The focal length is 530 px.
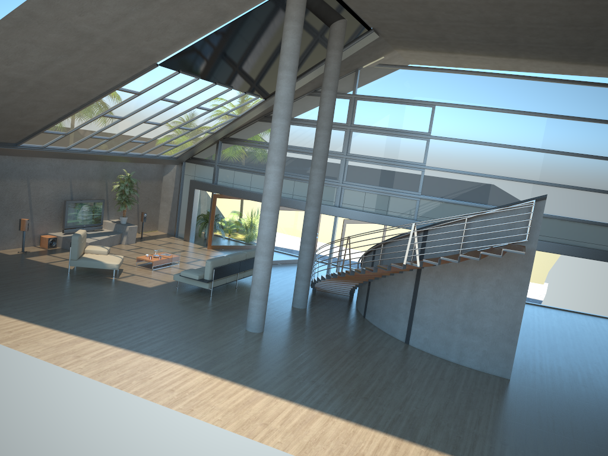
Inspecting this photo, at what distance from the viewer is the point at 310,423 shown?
297 inches

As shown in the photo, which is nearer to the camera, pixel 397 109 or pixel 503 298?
pixel 503 298

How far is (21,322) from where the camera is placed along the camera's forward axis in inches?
385

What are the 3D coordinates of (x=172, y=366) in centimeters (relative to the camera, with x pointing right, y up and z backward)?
(-220, -231, -879)

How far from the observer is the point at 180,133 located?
16.5m

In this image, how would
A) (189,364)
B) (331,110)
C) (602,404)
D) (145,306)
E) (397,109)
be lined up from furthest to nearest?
(397,109) > (331,110) > (145,306) > (602,404) > (189,364)

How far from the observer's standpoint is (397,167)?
52.0 feet

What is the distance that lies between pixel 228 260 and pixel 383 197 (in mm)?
5363

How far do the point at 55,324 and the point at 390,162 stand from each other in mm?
10159

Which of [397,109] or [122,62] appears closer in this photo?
[122,62]

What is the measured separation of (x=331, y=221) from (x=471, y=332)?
70.5 feet

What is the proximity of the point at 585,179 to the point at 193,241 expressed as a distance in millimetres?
13045

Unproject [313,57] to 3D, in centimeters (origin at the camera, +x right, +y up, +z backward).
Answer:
(24, 447, -1384)

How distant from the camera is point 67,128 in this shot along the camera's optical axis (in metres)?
13.2

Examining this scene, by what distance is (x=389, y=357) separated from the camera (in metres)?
10.6

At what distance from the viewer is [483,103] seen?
1500 centimetres

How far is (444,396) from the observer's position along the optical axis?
9.07 m

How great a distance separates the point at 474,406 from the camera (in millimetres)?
8835

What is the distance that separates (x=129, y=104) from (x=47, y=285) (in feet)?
15.5

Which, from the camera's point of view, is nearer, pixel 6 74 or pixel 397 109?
pixel 6 74

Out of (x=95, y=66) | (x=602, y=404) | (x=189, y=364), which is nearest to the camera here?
(x=189, y=364)

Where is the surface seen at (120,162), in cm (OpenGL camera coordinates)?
(-637, 225, -1824)

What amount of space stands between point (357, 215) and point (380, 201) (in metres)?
0.83
